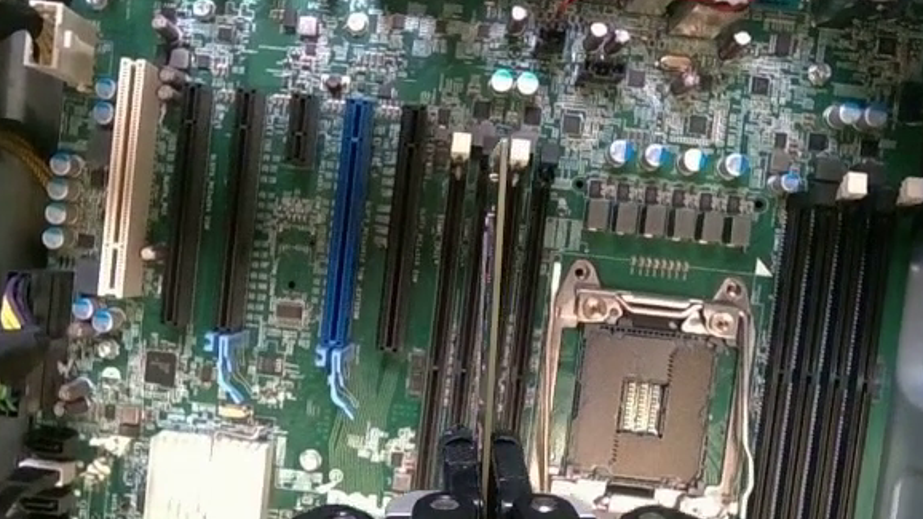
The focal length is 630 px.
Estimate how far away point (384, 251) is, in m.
0.23
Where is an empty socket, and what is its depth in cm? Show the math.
Pixel: (653, 398)
Opposite edges: (632, 479), (652, 335)
Apparent size = sqrt((652 - 632)^2 + (479 - 335)^2) = 145 px
True size: about 5.4 cm
Depth = focal length * true size / apparent size = 630 * 5.4 / 145 = 23.5 cm
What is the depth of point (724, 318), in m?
0.23
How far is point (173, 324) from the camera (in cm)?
23.9
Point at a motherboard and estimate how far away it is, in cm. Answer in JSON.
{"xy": [288, 272], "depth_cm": 23.7}
